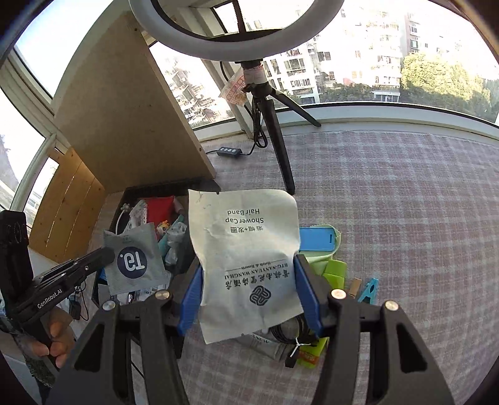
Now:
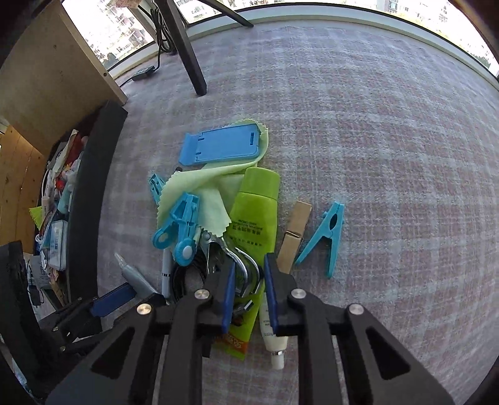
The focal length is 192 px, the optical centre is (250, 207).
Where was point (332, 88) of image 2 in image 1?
[378, 199]
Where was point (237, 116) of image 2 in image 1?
[319, 219]
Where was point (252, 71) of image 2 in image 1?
[326, 180]
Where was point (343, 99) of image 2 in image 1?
[384, 209]
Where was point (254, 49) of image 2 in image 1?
[325, 155]
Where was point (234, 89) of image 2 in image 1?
[315, 194]
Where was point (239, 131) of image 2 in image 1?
[322, 232]
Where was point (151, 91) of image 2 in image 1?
[240, 175]
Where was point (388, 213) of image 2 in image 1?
[402, 282]
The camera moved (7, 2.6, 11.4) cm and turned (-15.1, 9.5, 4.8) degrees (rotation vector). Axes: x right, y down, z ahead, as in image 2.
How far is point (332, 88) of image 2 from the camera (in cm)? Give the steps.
Same point in image 1: (378, 199)
Lens distortion: too large to triangulate
Depth ~ 15.7 cm
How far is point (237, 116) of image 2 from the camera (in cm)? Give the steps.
Same point in image 1: (319, 219)
Lens distortion: too large to triangulate
Depth ~ 17.6 cm
